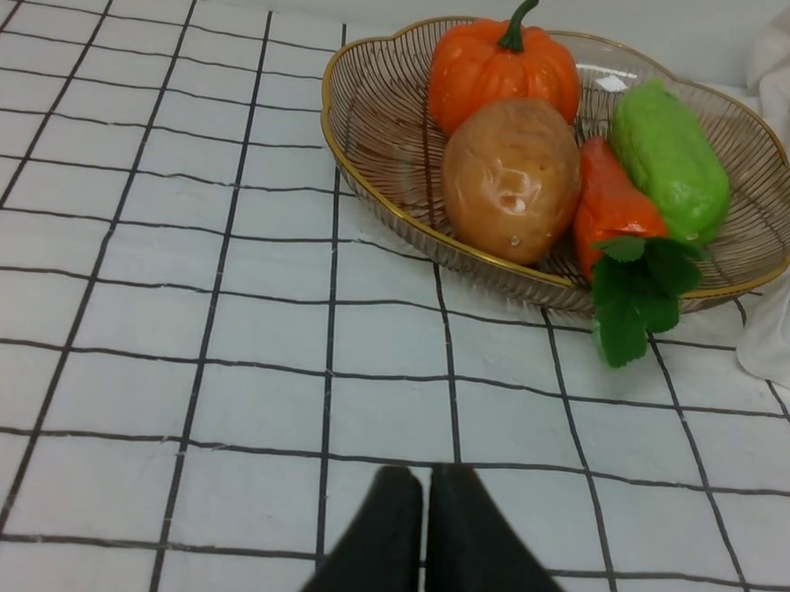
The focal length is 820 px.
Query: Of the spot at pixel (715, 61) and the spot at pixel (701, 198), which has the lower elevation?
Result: The spot at pixel (715, 61)
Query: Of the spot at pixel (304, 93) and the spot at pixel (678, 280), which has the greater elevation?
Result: The spot at pixel (678, 280)
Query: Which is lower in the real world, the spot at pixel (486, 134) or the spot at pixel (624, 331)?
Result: The spot at pixel (624, 331)
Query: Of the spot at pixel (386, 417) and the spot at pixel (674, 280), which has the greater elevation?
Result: The spot at pixel (674, 280)
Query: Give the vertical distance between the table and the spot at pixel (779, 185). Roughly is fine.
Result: 3 centimetres
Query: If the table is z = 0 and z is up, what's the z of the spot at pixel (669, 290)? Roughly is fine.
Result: 4 centimetres
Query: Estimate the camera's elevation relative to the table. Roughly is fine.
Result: 22 centimetres
